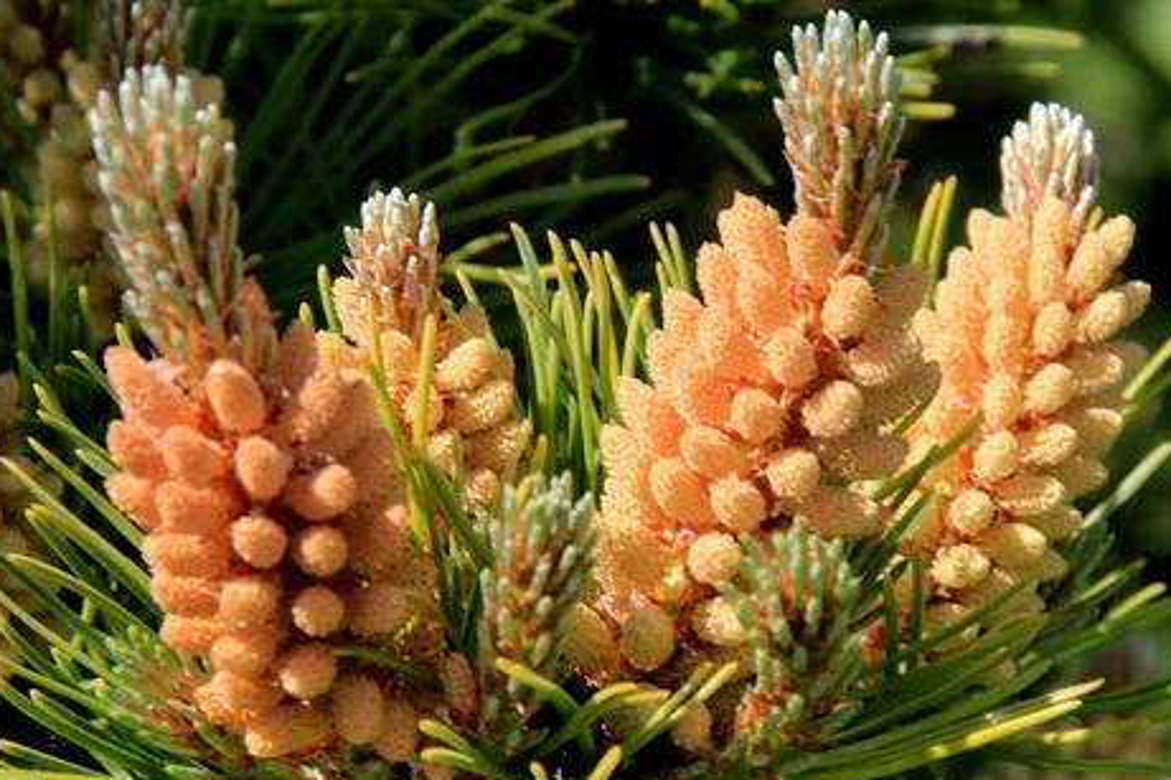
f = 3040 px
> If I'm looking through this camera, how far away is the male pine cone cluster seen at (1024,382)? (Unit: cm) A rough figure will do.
I'd say 29 centimetres.
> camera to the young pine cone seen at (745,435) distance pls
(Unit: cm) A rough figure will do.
Maybe 26 centimetres.
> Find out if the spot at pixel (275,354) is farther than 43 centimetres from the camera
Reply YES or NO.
NO
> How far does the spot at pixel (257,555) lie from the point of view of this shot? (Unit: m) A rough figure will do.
0.24 metres, roughly.
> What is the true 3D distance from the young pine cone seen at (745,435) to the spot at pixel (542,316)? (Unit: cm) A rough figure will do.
My estimate is 3 centimetres.
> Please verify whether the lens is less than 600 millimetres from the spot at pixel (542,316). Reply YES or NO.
YES
